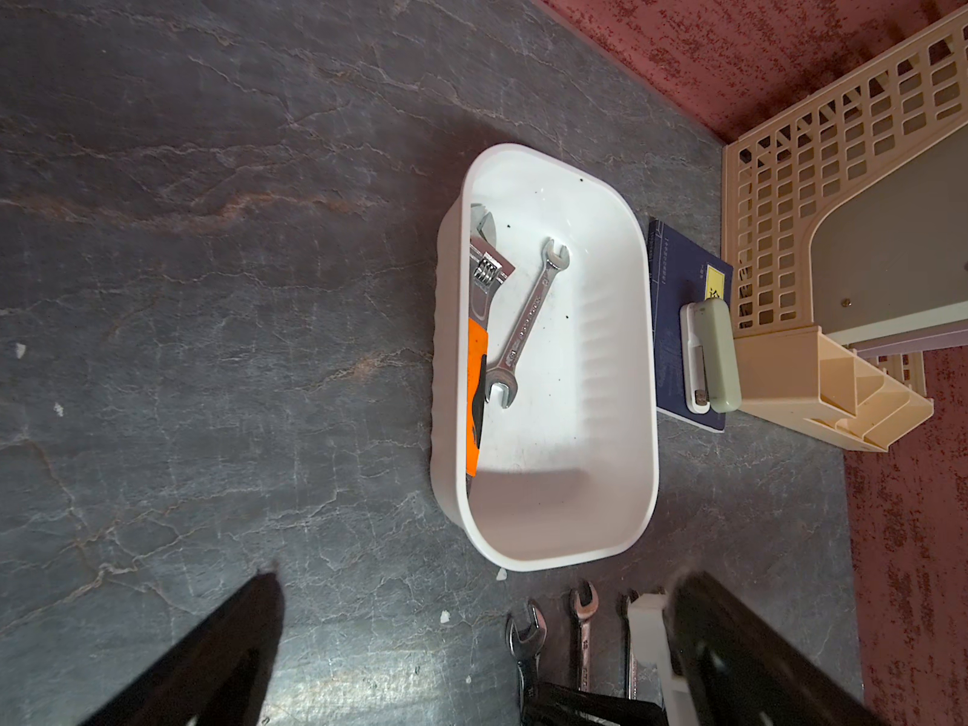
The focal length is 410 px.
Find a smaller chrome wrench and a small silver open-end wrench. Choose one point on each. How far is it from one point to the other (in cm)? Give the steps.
Smaller chrome wrench: at (525, 643), depth ≈ 29.8 cm
Small silver open-end wrench: at (500, 373), depth ≈ 30.7 cm
Gap in the image plane ≈ 18.5 cm
Depth gap = 30.7 - 29.8 = 0.9 cm
Total distance = sqrt(gap in the image plane^2 + depth gap^2) = sqrt(18.5^2 + 0.9^2) = 18.5 cm
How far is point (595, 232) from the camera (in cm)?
33.5
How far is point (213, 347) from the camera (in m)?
0.224
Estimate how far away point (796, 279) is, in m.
0.422
